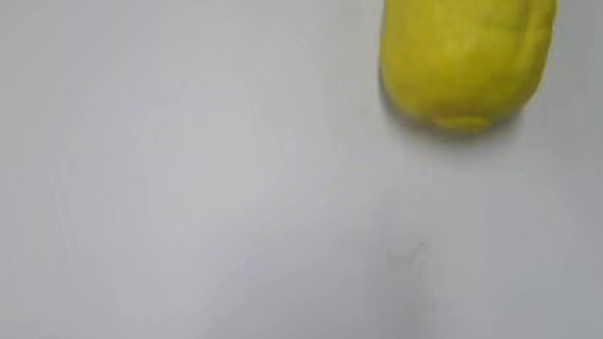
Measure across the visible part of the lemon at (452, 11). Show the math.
Actual size ≈ 5.6 cm
Edges: (385, 4), (553, 22)
Size in the image = √((553 − 385)² + (22 − 4)²) = 169 px
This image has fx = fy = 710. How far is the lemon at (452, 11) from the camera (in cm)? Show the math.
Depth = focal length × actual size / size in the image = 710 × 5.6 / 169 = 23.5 cm
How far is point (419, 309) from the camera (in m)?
0.29
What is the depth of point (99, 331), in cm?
30.1
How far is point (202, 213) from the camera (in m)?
0.30
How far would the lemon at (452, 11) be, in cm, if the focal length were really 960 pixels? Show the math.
Depth = focal length × actual size / size in the image = 960 × 5.6 / 169 = 31.8 cm
